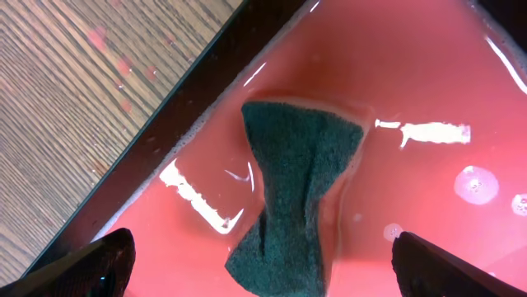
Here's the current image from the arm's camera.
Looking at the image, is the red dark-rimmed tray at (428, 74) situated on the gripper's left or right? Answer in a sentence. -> Relative to the end effector, the red dark-rimmed tray at (428, 74) falls on the right.
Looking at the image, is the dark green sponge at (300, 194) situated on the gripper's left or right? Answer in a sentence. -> Relative to the end effector, the dark green sponge at (300, 194) falls on the right.
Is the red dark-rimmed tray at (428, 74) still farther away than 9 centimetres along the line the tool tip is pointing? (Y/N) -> N
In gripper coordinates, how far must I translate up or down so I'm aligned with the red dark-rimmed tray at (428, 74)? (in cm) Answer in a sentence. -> The TCP, moving up or down in the gripper's own frame to center on the red dark-rimmed tray at (428, 74), needs to go 5.1 centimetres up.
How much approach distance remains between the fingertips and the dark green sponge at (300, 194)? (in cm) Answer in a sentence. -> To be level with the dark green sponge at (300, 194), the gripper must still advance 1.7 centimetres.
